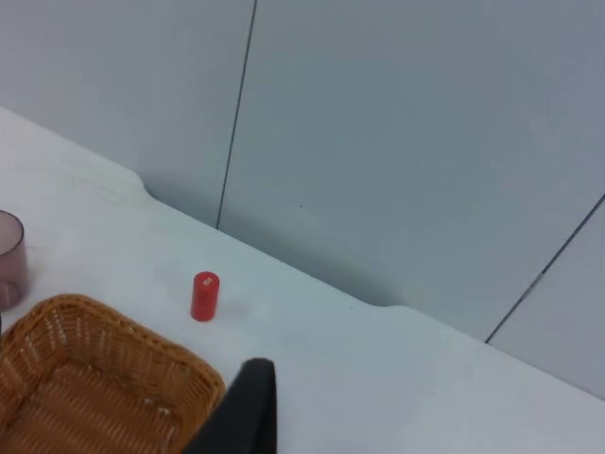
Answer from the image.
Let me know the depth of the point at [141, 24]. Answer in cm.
64.3cm
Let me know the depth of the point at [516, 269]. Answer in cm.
65.0cm
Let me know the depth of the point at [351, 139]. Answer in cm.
62.7cm
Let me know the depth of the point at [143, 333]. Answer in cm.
57.3cm
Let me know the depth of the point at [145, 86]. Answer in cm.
69.9cm
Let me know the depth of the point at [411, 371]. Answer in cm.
69.8cm
